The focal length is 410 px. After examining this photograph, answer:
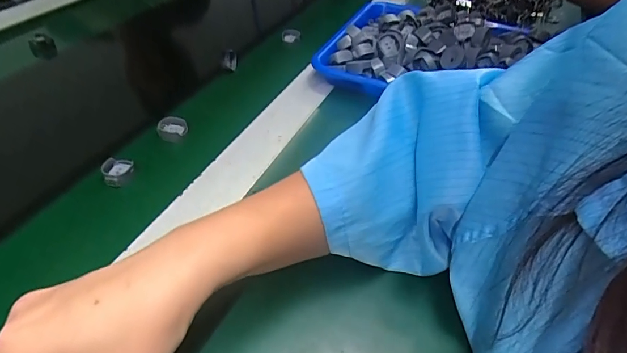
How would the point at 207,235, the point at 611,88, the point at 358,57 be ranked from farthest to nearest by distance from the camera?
the point at 358,57 → the point at 207,235 → the point at 611,88

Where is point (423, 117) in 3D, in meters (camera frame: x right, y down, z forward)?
(0.071, -0.039, 0.267)

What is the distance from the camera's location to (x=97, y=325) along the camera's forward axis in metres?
0.185

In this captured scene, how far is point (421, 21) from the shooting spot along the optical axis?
0.536 m

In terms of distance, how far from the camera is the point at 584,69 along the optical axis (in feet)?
0.623

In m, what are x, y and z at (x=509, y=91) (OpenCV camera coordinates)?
(0.116, -0.050, 0.241)

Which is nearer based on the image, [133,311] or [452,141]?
[133,311]

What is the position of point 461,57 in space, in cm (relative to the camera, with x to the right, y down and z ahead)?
(16.3, -13.2, 45.3)

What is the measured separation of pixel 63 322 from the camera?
18.1 centimetres

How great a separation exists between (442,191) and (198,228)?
14.6 cm

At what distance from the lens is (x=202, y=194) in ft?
1.151

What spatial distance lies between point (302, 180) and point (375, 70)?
10.09 inches

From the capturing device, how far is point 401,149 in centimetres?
27.7

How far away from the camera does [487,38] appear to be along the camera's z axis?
1.587 feet

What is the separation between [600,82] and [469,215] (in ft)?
0.315

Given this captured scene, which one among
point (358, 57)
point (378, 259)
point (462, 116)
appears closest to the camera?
point (462, 116)

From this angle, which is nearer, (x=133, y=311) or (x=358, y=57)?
(x=133, y=311)

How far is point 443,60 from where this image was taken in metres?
0.455

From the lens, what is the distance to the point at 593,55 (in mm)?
187

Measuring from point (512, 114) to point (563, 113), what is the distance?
0.039 metres

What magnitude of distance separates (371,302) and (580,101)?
184 millimetres
